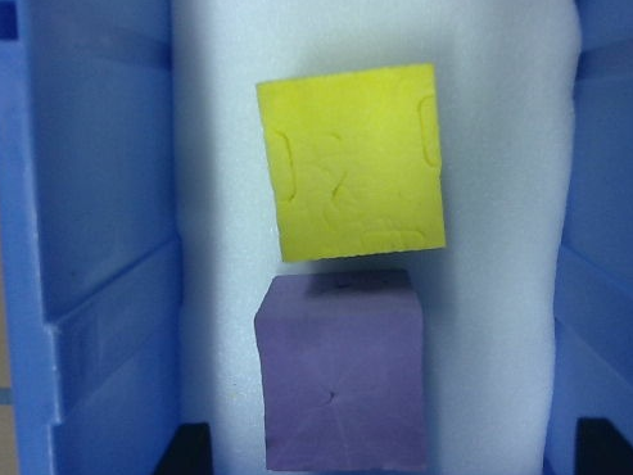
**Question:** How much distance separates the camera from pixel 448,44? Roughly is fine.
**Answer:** Roughly 25 centimetres.

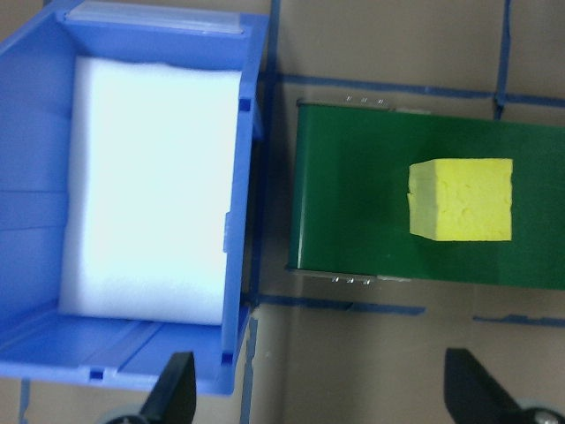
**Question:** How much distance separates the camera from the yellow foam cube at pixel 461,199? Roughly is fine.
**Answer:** Roughly 31 centimetres.

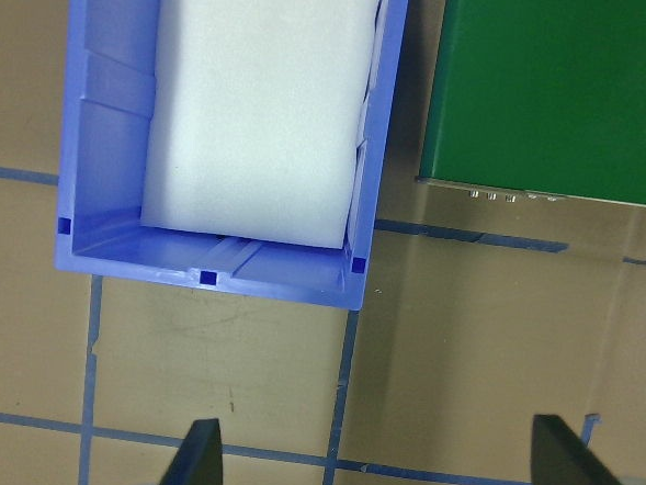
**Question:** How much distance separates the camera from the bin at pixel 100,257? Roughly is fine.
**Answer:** Roughly 34 centimetres.

